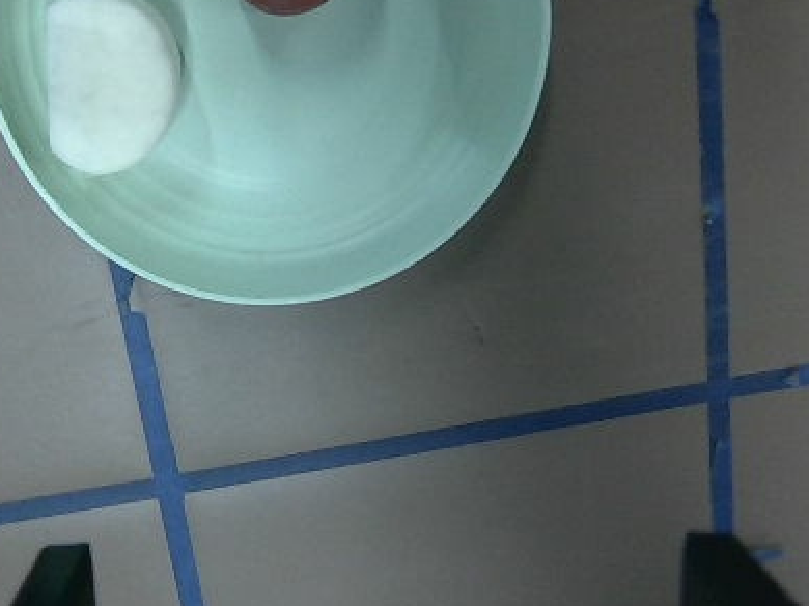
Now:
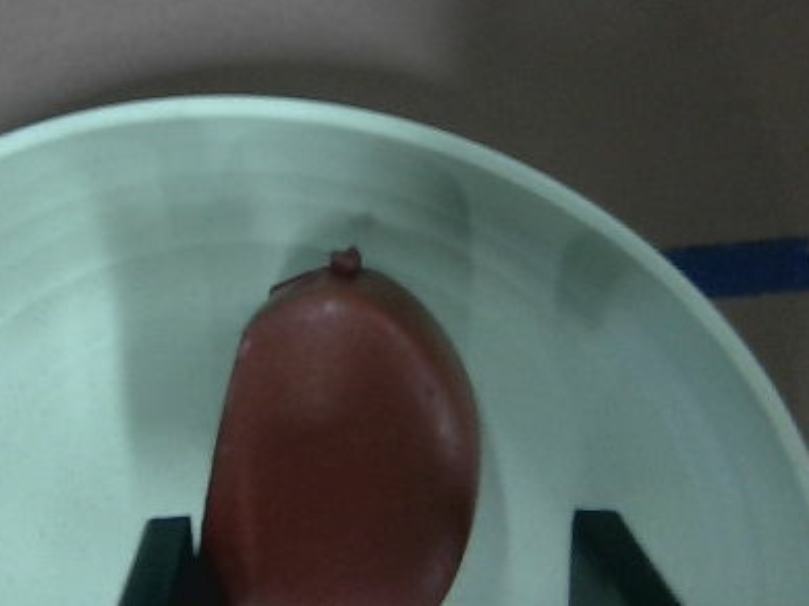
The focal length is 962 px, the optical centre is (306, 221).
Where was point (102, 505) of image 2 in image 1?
out of view
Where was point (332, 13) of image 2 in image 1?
out of view
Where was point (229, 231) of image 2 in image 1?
out of view
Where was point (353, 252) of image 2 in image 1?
out of view
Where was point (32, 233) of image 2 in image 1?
out of view
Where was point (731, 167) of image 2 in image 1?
out of view
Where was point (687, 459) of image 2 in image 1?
out of view
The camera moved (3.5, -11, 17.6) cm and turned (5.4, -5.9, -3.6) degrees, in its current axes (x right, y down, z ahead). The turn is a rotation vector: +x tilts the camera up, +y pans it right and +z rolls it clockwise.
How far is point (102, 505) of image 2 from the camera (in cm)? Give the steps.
Match in image 1: out of view, so can't triangulate
Depth by eye ≈ 18.1 cm
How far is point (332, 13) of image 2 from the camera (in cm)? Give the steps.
Match in image 1: out of view, so can't triangulate
Depth by eye ≈ 16.4 cm
